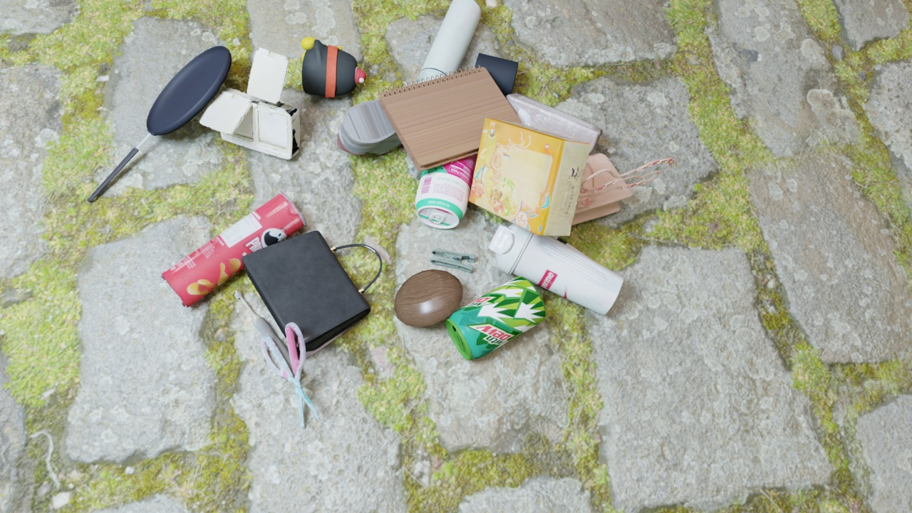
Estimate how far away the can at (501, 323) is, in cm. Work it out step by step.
Opposite edges: (452, 342), (539, 293)
Actual size across the view ≈ 15.9 cm
Apparent size = √((539 − 452)² + (342 − 293)²) = 100 px
Focal length ≈ 650 px
Distance = focal length × actual size / apparent size = 650 × 15.9 / 100 = 103.3 cm
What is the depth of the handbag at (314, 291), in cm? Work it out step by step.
Opposite edges: (278, 242), (336, 336)
Actual size across the view ≈ 17.9 cm
Apparent size = √((336 − 278)² + (336 − 242)²) = 110 px
Distance = focal length × actual size / apparent size = 650 × 17.9 / 110 = 105.8 cm
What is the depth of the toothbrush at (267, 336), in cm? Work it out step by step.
Opposite edges: (239, 292), (282, 376)
Actual size across the view ≈ 14.9 cm
Apparent size = √((282 − 239)² + (376 − 292)²) = 94 px
Distance = focal length × actual size / apparent size = 650 × 14.9 / 94 = 103.0 cm
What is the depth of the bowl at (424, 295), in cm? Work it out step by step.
Opposite edges: (394, 298), (462, 298)
Actual size across the view ≈ 10.8 cm
Apparent size = 462 − 394 = 68 px
Distance = focal length × actual size / apparent size = 650 × 10.8 / 68 = 103.2 cm
